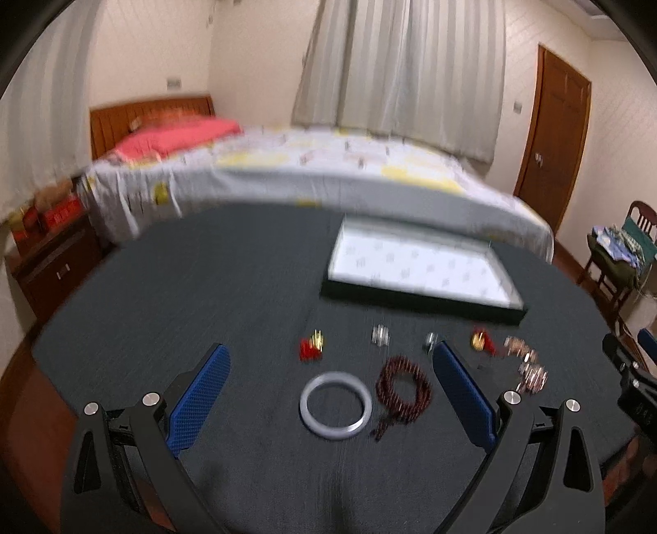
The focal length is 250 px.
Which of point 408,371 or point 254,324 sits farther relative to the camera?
point 254,324

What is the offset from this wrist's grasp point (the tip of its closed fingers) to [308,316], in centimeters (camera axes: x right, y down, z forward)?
(-3.0, 1.9, 18.9)

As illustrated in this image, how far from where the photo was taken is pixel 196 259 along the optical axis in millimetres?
400

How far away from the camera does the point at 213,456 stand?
0.164 metres

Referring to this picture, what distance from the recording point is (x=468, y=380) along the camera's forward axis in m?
0.077

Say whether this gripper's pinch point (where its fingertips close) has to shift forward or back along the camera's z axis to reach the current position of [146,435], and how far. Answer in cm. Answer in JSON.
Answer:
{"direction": "back", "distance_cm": 8.4}

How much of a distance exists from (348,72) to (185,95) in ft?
4.316

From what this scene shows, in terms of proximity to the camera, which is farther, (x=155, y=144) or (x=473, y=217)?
(x=155, y=144)

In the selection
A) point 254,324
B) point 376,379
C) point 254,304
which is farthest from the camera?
point 254,304

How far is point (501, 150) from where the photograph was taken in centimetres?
162.8

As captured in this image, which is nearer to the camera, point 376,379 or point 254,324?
point 376,379

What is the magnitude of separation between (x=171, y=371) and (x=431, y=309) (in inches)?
13.53

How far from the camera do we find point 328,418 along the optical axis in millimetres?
213

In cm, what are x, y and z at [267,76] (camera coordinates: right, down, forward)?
(-53.5, -166.1, 157.5)

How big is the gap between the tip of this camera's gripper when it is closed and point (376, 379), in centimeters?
15.3

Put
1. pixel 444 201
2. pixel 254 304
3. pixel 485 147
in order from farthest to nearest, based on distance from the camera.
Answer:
1. pixel 485 147
2. pixel 444 201
3. pixel 254 304

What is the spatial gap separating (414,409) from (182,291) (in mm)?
347

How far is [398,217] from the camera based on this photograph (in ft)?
2.208

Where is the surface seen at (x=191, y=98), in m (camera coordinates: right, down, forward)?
(-1.149, -1.442, 1.435)

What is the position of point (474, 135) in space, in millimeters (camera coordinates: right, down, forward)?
(1151, -1126, 1570)

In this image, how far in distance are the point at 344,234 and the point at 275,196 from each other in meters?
0.307

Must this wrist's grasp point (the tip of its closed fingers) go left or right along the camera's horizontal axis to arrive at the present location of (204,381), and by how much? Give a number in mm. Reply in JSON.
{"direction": "left", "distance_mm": 50}

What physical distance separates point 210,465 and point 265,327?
0.179 meters

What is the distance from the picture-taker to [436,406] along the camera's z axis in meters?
0.225

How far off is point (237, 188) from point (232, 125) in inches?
42.40

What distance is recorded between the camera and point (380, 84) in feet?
4.858

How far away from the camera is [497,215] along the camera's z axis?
0.626 metres
